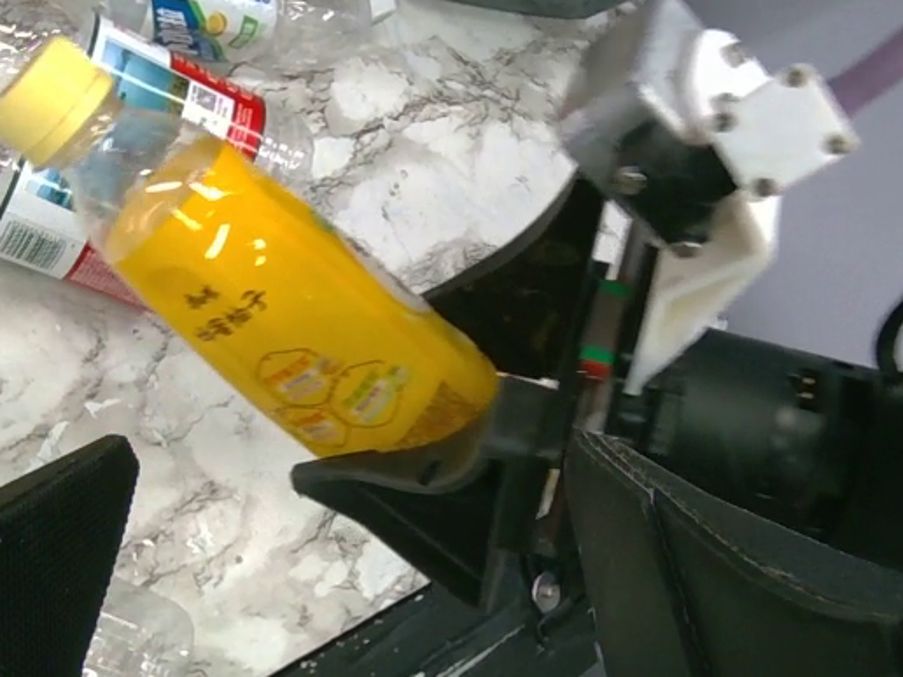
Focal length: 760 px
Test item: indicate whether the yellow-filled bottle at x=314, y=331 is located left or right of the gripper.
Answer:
That's left.
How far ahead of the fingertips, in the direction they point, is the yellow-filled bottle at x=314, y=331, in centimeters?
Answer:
About 6.2 centimeters, forward only.
